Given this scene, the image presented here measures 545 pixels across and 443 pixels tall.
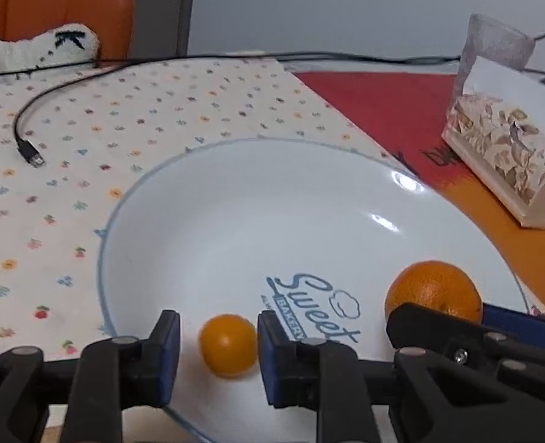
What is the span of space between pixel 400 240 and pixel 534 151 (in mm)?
170

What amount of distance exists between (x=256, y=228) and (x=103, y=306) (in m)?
0.115

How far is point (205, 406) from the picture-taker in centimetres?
16.2

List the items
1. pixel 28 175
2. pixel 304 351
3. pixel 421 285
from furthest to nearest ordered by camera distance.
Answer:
1. pixel 28 175
2. pixel 421 285
3. pixel 304 351

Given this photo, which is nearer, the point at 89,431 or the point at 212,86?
the point at 89,431

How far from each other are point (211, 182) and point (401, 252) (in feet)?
0.386

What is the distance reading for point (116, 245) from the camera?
0.186m

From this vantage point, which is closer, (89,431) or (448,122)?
(89,431)

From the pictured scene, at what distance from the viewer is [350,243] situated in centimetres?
26.3

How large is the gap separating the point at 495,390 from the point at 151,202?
7.06 inches

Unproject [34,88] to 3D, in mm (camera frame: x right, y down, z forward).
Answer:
(-216, -123, 363)

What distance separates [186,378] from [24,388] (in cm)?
10.4

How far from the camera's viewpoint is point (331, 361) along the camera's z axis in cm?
9.5

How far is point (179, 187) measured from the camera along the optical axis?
0.234 m

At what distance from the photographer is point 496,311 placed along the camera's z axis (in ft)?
0.587

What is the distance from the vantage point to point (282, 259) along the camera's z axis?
24.6cm

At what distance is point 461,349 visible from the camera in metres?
0.132

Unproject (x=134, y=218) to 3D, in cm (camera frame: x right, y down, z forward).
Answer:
(-6.4, -0.1, 20.5)

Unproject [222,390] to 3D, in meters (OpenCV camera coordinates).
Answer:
(-0.019, 0.069, 0.176)

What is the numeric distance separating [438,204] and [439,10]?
0.725 metres

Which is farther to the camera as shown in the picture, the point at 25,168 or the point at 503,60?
the point at 503,60

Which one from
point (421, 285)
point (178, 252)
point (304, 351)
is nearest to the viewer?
point (304, 351)

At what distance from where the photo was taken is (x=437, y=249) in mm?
255
